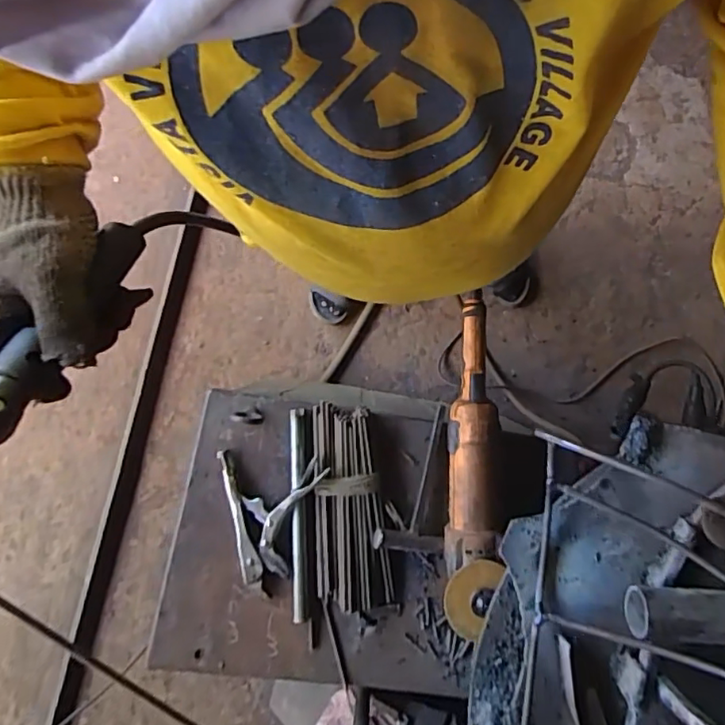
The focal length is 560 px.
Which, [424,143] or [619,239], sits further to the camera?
[619,239]

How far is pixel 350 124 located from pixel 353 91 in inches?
0.57

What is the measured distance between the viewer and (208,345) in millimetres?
1294

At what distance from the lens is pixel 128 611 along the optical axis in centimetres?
129.9

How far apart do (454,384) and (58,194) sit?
0.99 m

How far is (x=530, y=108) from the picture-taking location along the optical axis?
0.22 metres

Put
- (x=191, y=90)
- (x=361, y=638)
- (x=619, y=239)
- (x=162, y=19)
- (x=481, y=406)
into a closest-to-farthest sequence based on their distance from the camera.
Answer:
(x=162, y=19) < (x=191, y=90) < (x=481, y=406) < (x=361, y=638) < (x=619, y=239)

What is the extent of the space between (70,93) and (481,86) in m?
0.30

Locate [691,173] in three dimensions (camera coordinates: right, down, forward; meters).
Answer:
(0.810, -0.462, 1.224)

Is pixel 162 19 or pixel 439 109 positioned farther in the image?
pixel 439 109

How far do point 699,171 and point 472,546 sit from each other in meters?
1.10

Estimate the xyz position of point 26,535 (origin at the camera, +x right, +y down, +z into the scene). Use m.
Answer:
(-0.662, 0.324, 1.341)

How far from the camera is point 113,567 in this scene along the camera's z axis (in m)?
1.30

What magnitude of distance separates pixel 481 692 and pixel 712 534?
9.59 inches

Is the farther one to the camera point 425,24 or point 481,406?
point 481,406

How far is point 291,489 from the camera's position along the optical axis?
753mm

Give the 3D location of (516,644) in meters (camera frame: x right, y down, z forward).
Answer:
(0.124, 0.211, 0.470)

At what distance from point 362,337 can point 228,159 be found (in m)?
1.03

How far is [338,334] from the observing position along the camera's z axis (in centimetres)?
127.8

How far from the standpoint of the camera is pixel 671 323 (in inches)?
49.32

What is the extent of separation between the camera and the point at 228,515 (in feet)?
2.48

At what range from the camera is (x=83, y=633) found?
1.28 meters

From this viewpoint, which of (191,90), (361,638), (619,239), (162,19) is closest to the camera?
(162,19)
